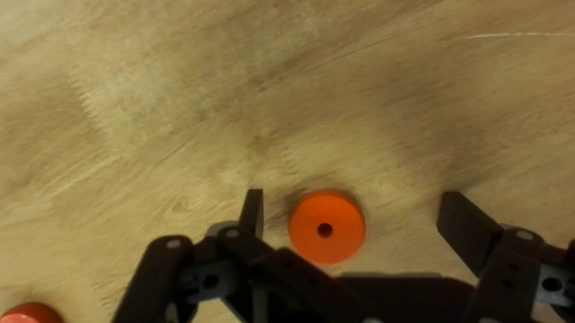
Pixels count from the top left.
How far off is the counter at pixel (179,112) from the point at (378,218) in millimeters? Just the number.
113

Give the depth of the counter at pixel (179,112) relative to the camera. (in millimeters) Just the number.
165

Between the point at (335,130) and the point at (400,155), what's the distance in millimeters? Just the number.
33

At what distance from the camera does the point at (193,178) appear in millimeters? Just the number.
170

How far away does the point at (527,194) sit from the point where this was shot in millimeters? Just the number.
157

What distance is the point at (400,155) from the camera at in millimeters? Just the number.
159

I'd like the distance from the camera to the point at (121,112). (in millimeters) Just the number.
167

